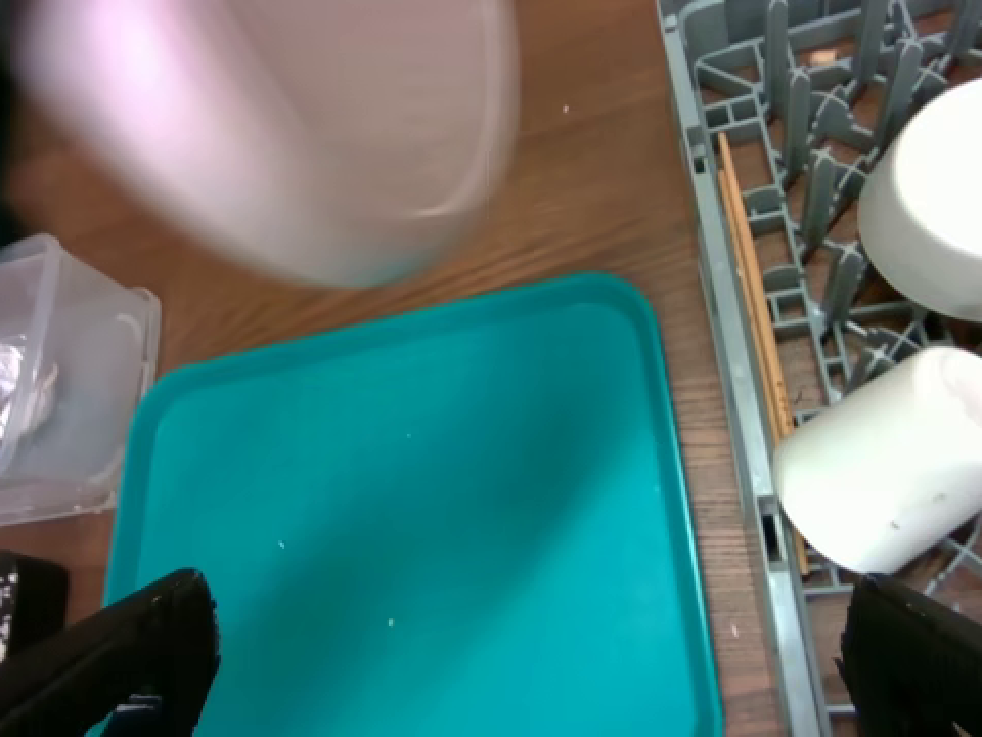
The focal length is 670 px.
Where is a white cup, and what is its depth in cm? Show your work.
Location: (905, 459)
Opposite edges: (860, 390), (956, 527)
Span in pixels = sqrt((956 - 860)^2 + (527 - 390)^2) = 167 px
Real span ≈ 6.4 cm
Distance from the camera = focal length * real span / span in pixels = 670 * 6.4 / 167 = 25.7 cm
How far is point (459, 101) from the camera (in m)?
0.230
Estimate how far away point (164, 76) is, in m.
0.141
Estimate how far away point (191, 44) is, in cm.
14.1
